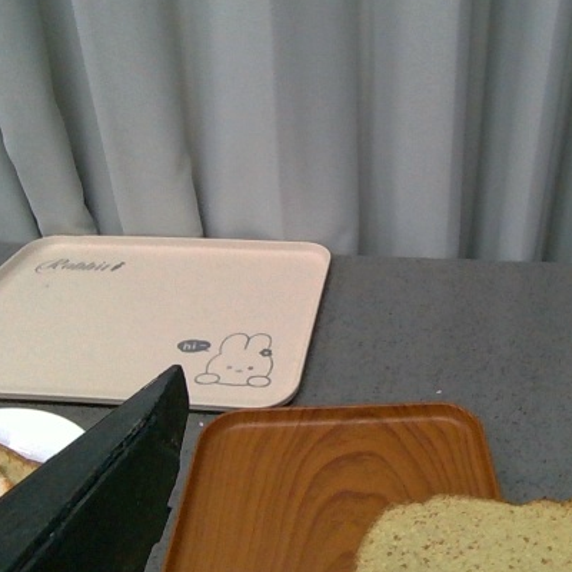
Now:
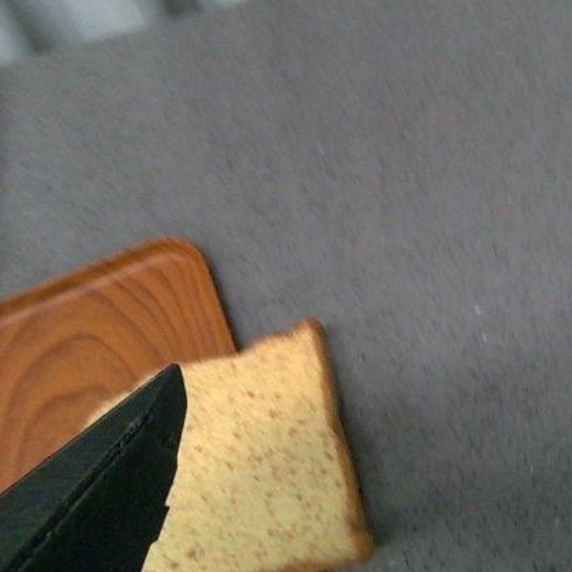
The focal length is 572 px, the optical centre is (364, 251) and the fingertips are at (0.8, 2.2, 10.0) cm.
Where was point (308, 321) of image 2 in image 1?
out of view
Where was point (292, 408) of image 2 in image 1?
[562, 562]
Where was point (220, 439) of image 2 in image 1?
[497, 566]
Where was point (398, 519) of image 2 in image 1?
out of view
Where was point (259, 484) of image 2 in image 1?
out of view
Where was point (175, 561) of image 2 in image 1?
out of view
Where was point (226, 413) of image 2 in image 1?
[503, 547]
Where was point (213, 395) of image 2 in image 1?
[493, 529]
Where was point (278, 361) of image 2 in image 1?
[551, 520]
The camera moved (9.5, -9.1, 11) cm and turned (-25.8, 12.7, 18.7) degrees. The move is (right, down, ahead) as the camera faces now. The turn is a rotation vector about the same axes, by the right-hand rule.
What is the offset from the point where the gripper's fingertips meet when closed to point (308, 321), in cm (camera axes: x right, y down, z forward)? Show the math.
Match in image 1: out of view, so can't triangulate
Depth ~ 29.6 cm
Right of the camera = (x - centre x) * depth / focal length = (308 - 364) * 29.6 / 572 = -2.9 cm
Down from the camera = (y - centre y) * depth / focal length = (321 - 251) * 29.6 / 572 = 3.6 cm
Offset = (right, down, depth) - fingertips = (-2.9, 3.6, 29.6) - (0.8, 2.2, 10.0) = (-3.7, 1.4, 19.6) cm
Between the fingers? no
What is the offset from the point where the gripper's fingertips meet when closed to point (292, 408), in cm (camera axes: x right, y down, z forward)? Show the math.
Match in image 1: (562, 562)
Lens distortion: small
Corrected for the turn = (562, 562) rotated by (25.8, -12.7, -18.7) degrees = (452, 227)
Disparity in y = 227 - 408 = -181 px
Pixels from centre = 227 - 251 = -24 px
Depth = (focal length * move down - pixels from centre * move ahead) / disparity = (572 * (-9.1) - (-24) * 11) / (-181) = (-5205.2 - (-264)) / (-181) = -4941.2 / (-181) = 27.3 cm
Right of the camera = (x - centre x) * depth / focal length = (292 - 364) * 27.3 / 572 = -3.4 cm
Down from the camera = (y - centre y) * depth / focal length = (408 - 251) * 27.3 / 572 = 7.5 cm
Offset = (right, down, depth) - fingertips = (-3.4, 7.5, 27.3) - (0.8, 2.2, 10.0) = (-4.2, 5.3, 17.3) cm
Between the fingers? no
